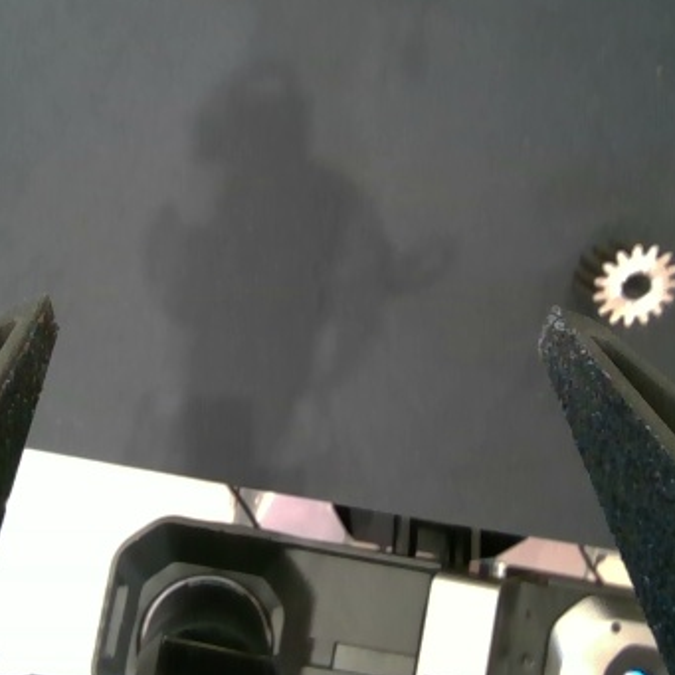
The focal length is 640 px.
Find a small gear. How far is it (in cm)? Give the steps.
Pixel: (634, 286)
Opposite edges: (627, 247), (640, 324)
Size in pixels = √((640 − 627)² + (324 − 247)²) = 78 px
True size ≈ 4.0 cm
Depth = focal length × true size ÷ size in pixels = 640 × 4.0 ÷ 78 = 32.8 cm
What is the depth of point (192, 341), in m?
0.372
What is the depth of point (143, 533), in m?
0.453
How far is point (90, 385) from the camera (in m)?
0.386
